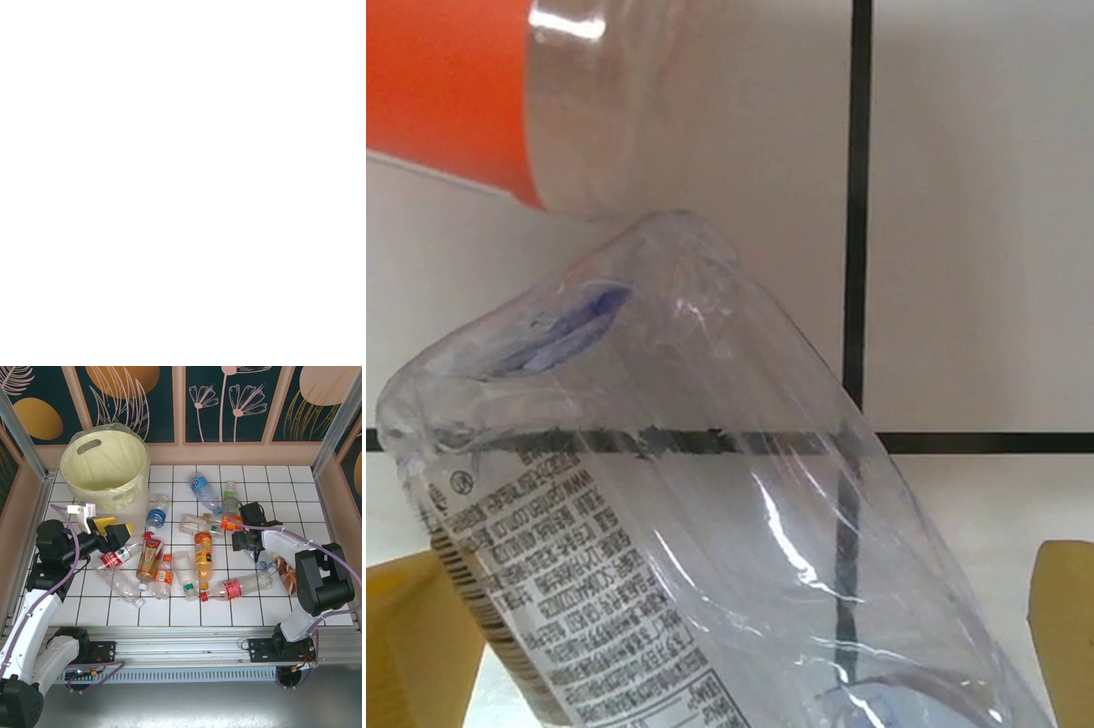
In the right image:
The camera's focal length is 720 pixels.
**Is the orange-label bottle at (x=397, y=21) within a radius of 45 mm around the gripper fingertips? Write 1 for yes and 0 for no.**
0

